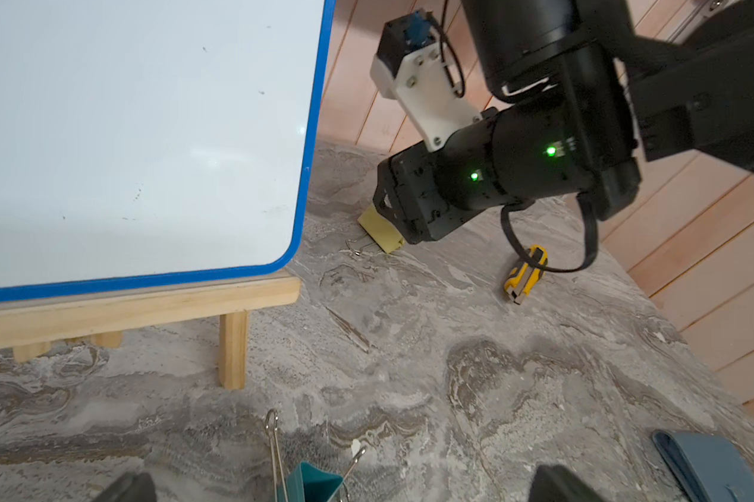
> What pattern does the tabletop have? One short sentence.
It has a grey and brown marbled pattern with swirling veins.
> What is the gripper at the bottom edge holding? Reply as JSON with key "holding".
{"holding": null}
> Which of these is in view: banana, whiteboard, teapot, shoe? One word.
Whiteboard
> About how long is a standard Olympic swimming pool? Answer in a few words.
About 50 metres
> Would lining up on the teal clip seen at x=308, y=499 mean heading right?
No.
